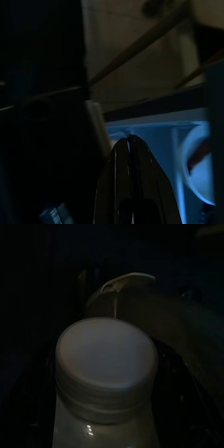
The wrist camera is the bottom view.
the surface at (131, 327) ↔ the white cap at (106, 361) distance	21 millimeters
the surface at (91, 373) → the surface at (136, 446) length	32 millimeters
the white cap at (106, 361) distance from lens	85 millimeters
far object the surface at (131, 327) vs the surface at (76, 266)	The surface at (76, 266)
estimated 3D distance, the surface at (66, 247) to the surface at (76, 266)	45 millimeters
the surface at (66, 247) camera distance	521 millimeters
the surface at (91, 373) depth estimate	82 millimeters
